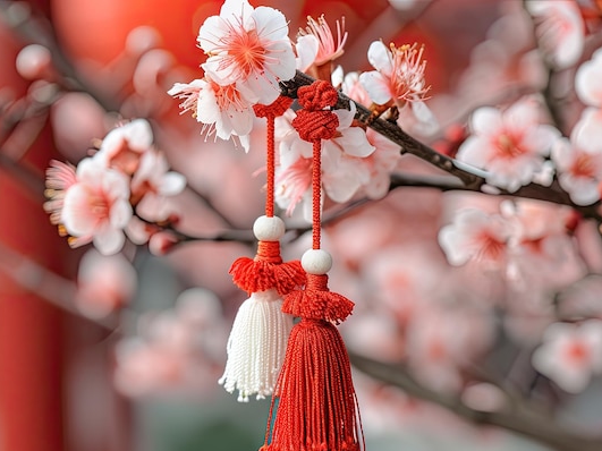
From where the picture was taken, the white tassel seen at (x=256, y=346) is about 0.354 metres away.
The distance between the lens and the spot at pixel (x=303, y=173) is 0.371 metres.
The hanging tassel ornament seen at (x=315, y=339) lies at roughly 0.339 metres from the camera.
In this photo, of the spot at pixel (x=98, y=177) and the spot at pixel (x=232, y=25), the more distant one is the spot at pixel (x=98, y=177).
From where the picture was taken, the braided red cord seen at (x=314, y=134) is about 0.328 metres away.
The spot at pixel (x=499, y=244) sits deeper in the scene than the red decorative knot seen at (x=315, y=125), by 0.122 metres.
